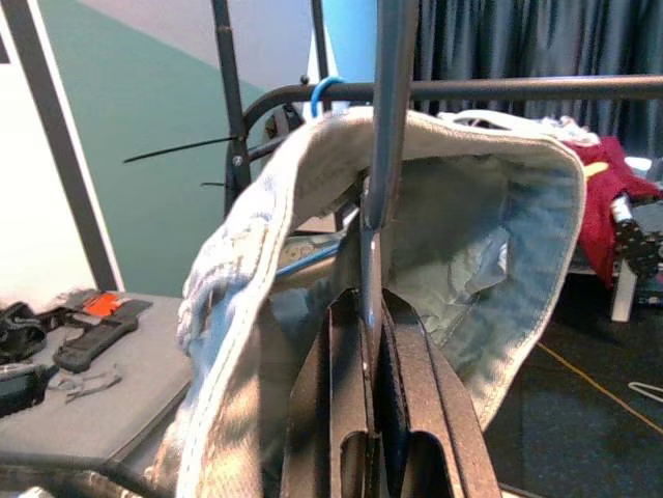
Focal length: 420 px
<question>distance between the spot at (517, 254) and the spot at (620, 227) (meters)? Reply in plain English.</question>
<answer>Measured point to point, the spot at (517, 254) and the spot at (620, 227) are 1.232 m apart.</answer>
<question>Could you check which is nearer to the camera, the spot at (517, 254) or the spot at (334, 439)? Reply in plain English.</question>
<answer>Comparing the spot at (517, 254) with the spot at (334, 439), the nearer to the camera is the spot at (334, 439).</answer>
<question>In terms of depth, which comes first from the camera: the spot at (620, 227) or the spot at (308, 419)? Reply in plain English.</question>
<answer>Between the spot at (620, 227) and the spot at (308, 419), the one more in the foreground is the spot at (308, 419).</answer>
<question>I'd like the distance from the camera to the spot at (577, 213). Report lengths in meters. Reply in plain English.</question>
<answer>The distance from the camera to the spot at (577, 213) is 0.128 m.</answer>
<question>Depth of the spot at (322, 270) from the viewer (meters)? Reply in plain English.</question>
<answer>The spot at (322, 270) sits 0.137 m from the camera.</answer>
<question>what depth is the spot at (76, 399) at
Report lengths in meters. Reply in plain English.</question>
<answer>The camera depth at the spot at (76, 399) is 0.878 m.</answer>
